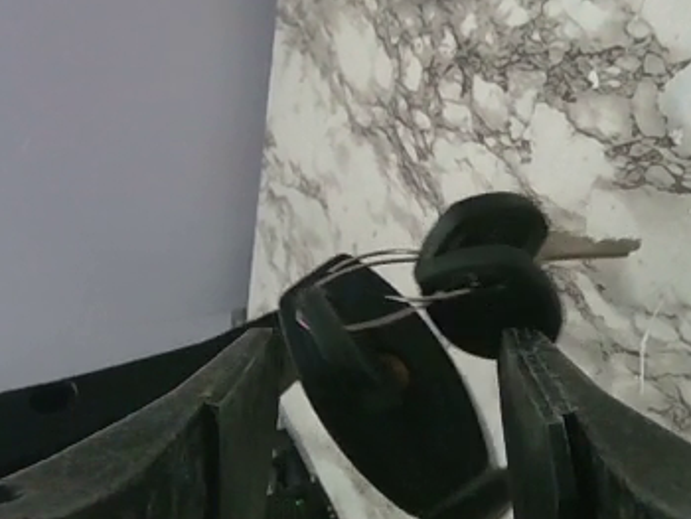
point <149, 127> or the black-headed key at pixel <383, 379> farther away: Point <149, 127>.
distance from camera to point <686, 255>: 280 millimeters.
camera-nearest of point <425, 194> and point <147, 391>: Point <147, 391>.
farther object (point <64, 182> | point <690, 243>): Point <64, 182>.
